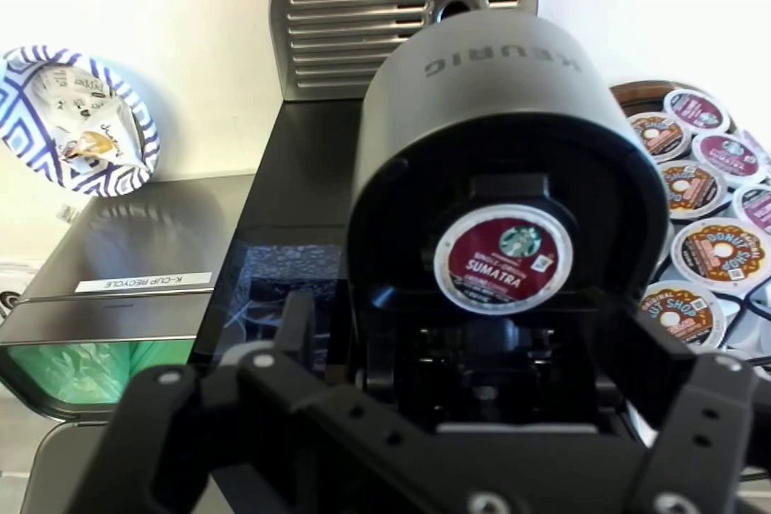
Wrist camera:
Question: Is the bowl seen at column 12, row 121 supposed to come closer to the camera or go farther from the camera to get to the pod?
A. closer
B. farther
Answer: A

Question: Is the pod too wide for the robot's fingers, which open to 9 centimeters?
A. Yes
B. No
Answer: B

Question: The pod stays put; if you carried the bowl seen at column 12, row 121 there, would you move it right or left across the image?
A. right
B. left
Answer: A

Question: To be placed on the bowl seen at column 12, row 121, does the pod have to go down or up in the frame?
A. up
B. down
Answer: A

